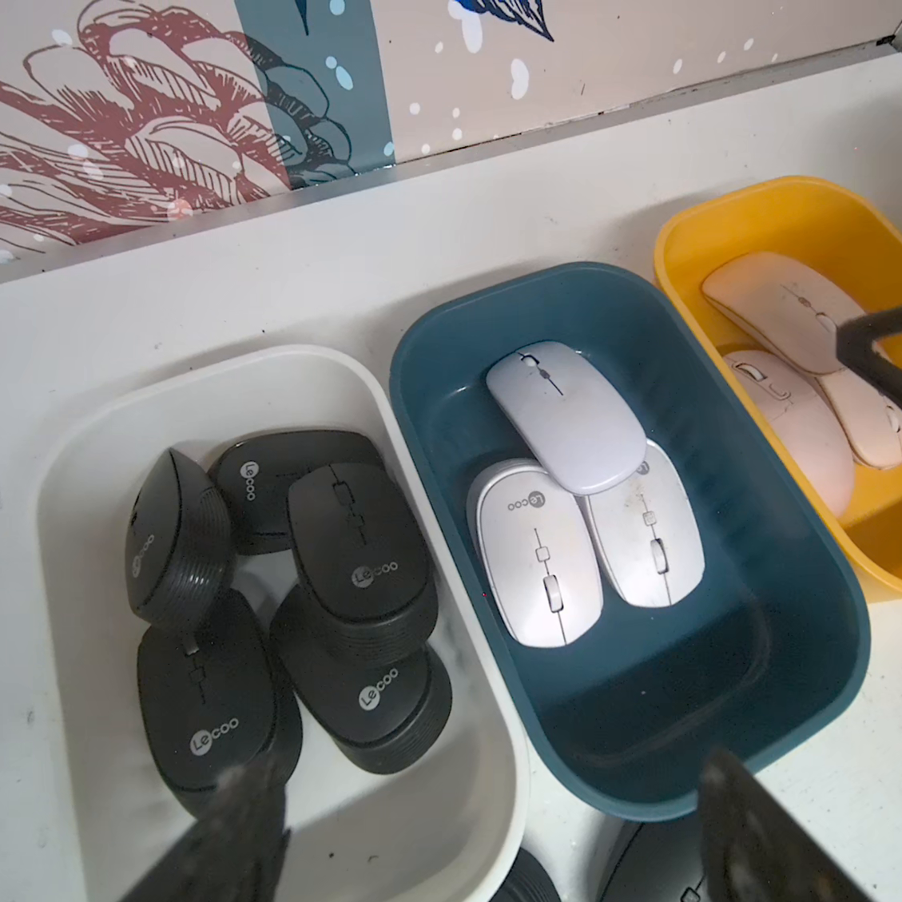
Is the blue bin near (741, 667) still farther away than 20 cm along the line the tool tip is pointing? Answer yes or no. no
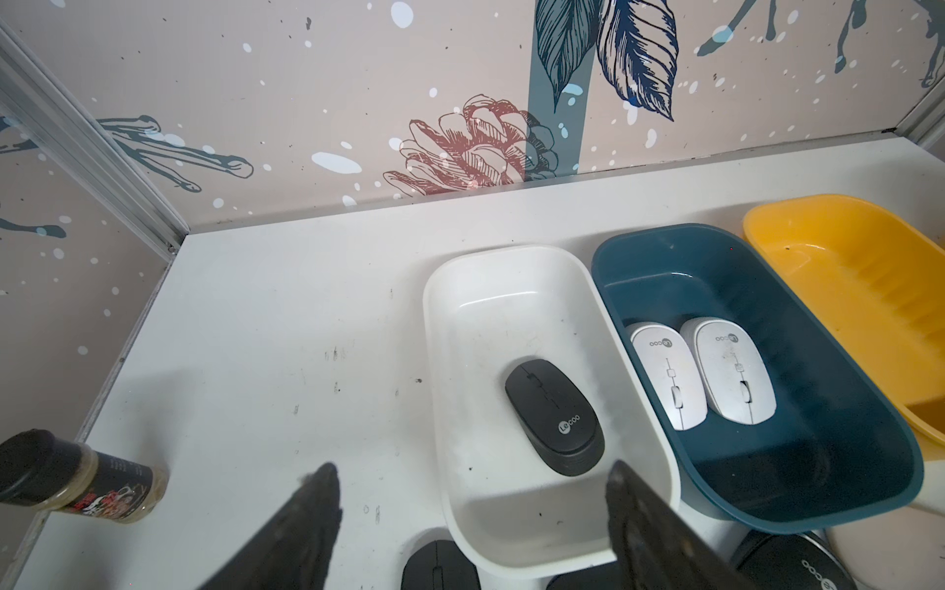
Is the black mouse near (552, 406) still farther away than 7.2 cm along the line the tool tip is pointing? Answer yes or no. yes
